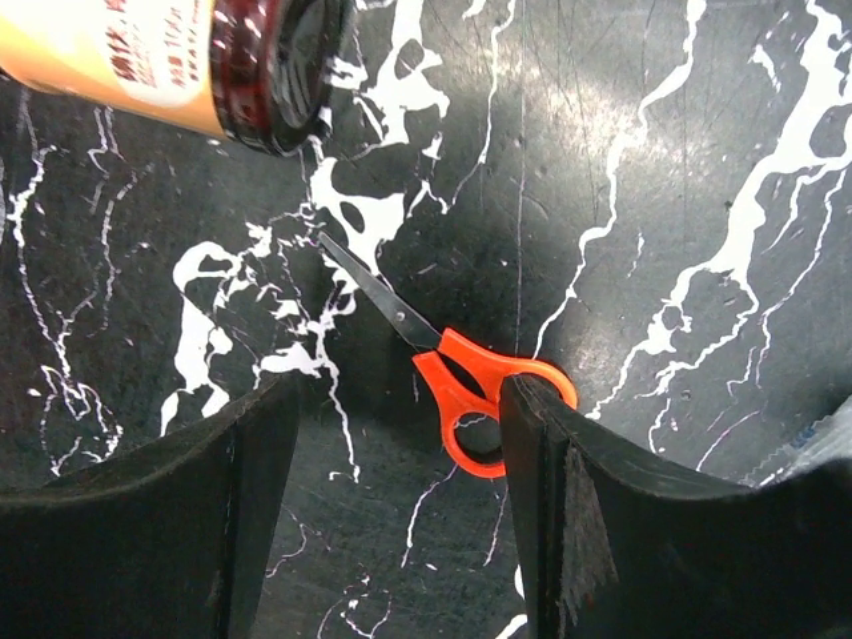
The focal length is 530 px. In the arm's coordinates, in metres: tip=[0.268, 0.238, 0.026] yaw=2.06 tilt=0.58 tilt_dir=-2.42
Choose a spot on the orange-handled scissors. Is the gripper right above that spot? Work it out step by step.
Orange-handled scissors: pixel (486, 366)
Going straight down, the gripper lands at: (405, 367)
Offset right in the image ~ 0.025 m
Offset up in the image ~ 0.002 m
Image right, in the arm's axes = (cos(yaw), sin(yaw)) = (cos(2.06), sin(2.06)) = (-0.470, 0.883)
Image up, in the arm's axes = (-sin(yaw), cos(yaw)) = (-0.883, -0.470)
Move = offset right * image right + offset up * image up = 0.025 * (-0.470, 0.883) + 0.002 * (-0.883, -0.470) = (-0.014, 0.021) m
Goal = tip + move = (0.268, 0.238) + (-0.014, 0.021) = (0.254, 0.259) m
Length of the move = sqrt((-0.014)**2 + 0.021**2) = 0.025 m
Lined up (within 0.02 m)? 0.025 >= 0.02, so no
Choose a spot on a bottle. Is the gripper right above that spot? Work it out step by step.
Bottle: pixel (232, 69)
Going straight down, the gripper lands at: (405, 367)
Offset right in the image ~ -0.024 m
Offset up in the image ~ 0.078 m
Image right, in the arm's axes = (cos(yaw), sin(yaw)) = (cos(2.06), sin(2.06)) = (-0.470, 0.883)
Image up, in the arm's axes = (-sin(yaw), cos(yaw)) = (-0.883, -0.470)
Move = offset right * image right + offset up * image up = -0.024 * (-0.470, 0.883) + 0.078 * (-0.883, -0.470) = (-0.058, -0.058) m
Goal = tip + move = (0.268, 0.238) + (-0.058, -0.058) = (0.210, 0.180) m
Length of the move = sqrt((-0.058)**2 + (-0.058)**2) = 0.082 m
Lined up (within 0.02 m)? 0.082 >= 0.02, so no
